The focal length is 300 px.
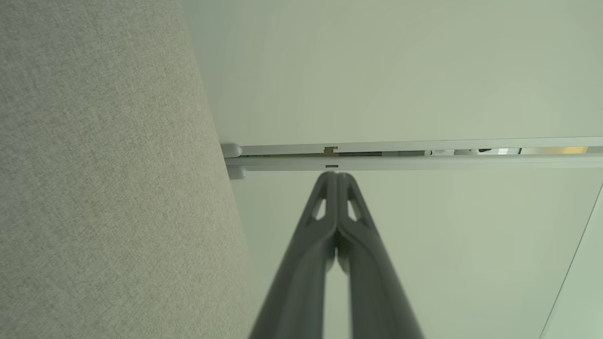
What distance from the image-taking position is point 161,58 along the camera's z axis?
287 mm

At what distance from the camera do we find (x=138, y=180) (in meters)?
0.254

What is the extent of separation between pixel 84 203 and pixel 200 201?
158 millimetres

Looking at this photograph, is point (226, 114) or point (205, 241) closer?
point (205, 241)

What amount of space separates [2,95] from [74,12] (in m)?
0.075

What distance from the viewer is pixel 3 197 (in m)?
0.157

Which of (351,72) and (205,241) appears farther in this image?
(351,72)

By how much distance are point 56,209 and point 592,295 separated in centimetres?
134.5

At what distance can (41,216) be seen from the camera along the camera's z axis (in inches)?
6.91

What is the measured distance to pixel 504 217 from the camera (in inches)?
31.66

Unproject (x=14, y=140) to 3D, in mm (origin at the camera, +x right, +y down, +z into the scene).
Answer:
(-150, -15, 162)

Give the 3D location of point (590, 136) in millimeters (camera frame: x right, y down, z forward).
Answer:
(710, -81, 660)

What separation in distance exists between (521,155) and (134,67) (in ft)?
2.713

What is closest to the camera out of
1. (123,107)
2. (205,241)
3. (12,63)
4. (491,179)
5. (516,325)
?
(12,63)

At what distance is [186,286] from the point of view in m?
0.323

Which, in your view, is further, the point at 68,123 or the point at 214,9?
the point at 214,9

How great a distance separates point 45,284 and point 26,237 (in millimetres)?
31

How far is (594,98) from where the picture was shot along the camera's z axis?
0.617 metres

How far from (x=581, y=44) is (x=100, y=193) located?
865mm

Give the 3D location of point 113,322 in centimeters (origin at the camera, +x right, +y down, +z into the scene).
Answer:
(-13.7, 11.1, 22.5)

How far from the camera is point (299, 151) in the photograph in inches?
31.68

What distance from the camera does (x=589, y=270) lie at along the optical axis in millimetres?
836

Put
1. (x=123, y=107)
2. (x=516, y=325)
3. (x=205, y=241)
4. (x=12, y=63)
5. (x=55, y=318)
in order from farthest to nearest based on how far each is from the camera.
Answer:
(x=516, y=325), (x=205, y=241), (x=123, y=107), (x=55, y=318), (x=12, y=63)
